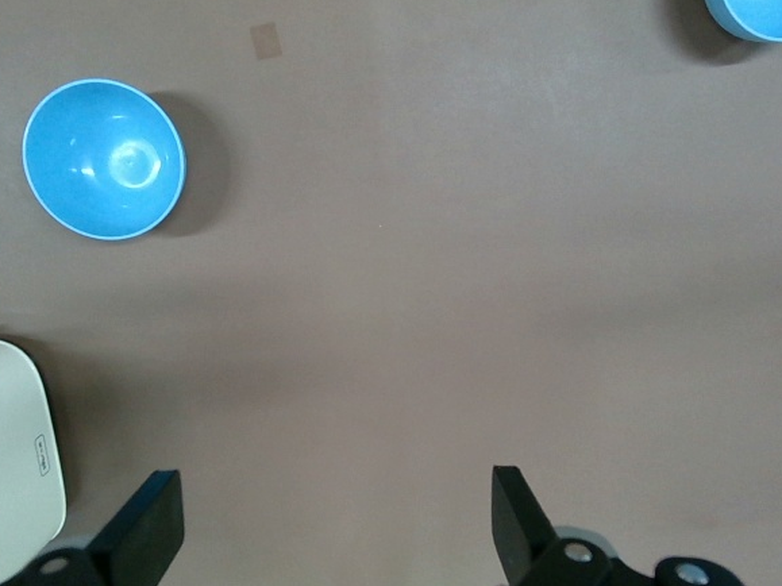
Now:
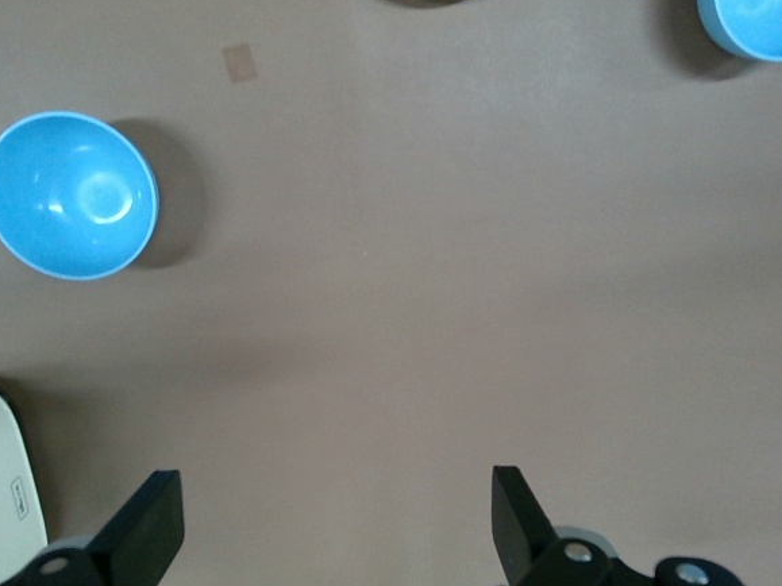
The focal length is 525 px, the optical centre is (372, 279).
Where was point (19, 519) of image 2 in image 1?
[41, 475]
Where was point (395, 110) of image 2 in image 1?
[411, 87]
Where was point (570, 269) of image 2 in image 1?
[580, 246]
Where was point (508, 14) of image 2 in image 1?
out of view
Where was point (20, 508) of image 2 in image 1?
[42, 465]
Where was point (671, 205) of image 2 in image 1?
[679, 185]
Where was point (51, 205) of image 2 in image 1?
[85, 169]
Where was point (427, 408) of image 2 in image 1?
[438, 381]
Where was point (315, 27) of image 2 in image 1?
[338, 8]
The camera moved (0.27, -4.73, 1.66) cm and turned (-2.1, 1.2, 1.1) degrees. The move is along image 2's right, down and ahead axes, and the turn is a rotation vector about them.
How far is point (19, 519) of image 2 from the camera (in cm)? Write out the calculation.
Match in image 1: (41, 475)
Lens distortion: small
Without the rotation = (41, 475) rotated by (2.1, -1.2, -1.1) degrees = (34, 462)
Disparity in y = 462 − 519 = -57 px
Pixels from centre = 462 − 279 = 183 px
Depth = (focal length × move down − pixels from centre × move ahead) ÷ disparity = (525 × (-4.73) − 183 × 1.66) ÷ (-57) = (-2483.25 − 303.78) ÷ (-57) = -2787.03 ÷ (-57) = 48.9 cm
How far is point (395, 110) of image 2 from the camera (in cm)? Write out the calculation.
Match in image 1: (411, 87)
Lens distortion: small
Without the rotation = (411, 87) rotated by (2.1, -1.2, -1.1) degrees = (397, 65)
Disparity in y = 65 − 110 = -45 px
Pixels from centre = 65 − 279 = -214 px
Depth = (focal length × move down − pixels from centre × move ahead) ÷ disparity = (525 × (-4.73) − (-214) × 1.66) ÷ (-45) = (-2483.25 − (-355.24)) ÷ (-45) = -2128.01 ÷ (-45) = 47.3 cm
